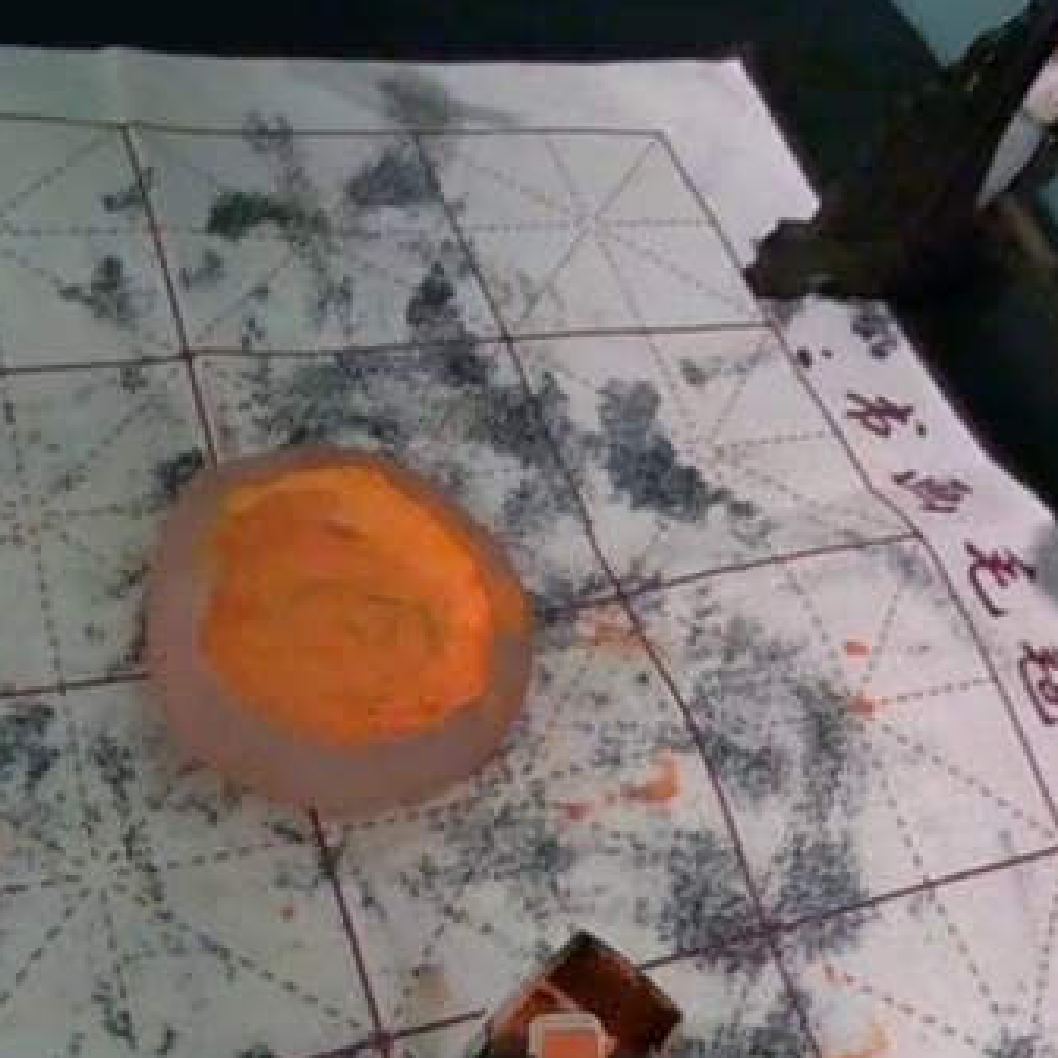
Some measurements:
A gripper closing on the orange ink at [347, 615] needs an opening of about 6.9 cm.
The camera is separated from the orange ink at [347, 615] by 30.2 cm.
